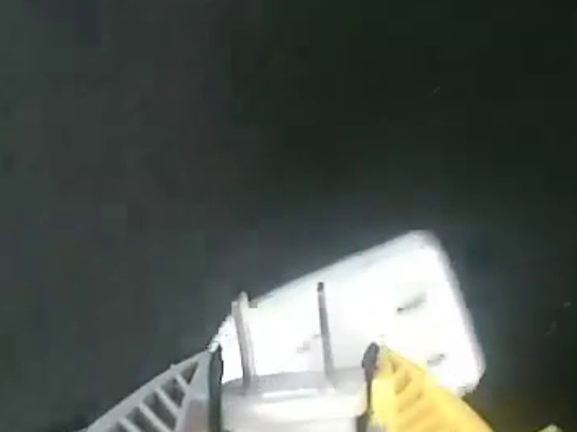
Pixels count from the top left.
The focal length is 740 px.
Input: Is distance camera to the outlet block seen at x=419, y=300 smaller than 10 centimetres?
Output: nope
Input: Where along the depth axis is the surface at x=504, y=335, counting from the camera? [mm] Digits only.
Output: 168
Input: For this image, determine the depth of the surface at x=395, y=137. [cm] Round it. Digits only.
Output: 17
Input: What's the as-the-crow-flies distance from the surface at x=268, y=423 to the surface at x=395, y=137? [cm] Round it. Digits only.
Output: 7
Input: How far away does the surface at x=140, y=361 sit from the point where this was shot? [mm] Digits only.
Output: 173
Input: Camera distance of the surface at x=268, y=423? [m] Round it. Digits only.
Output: 0.12
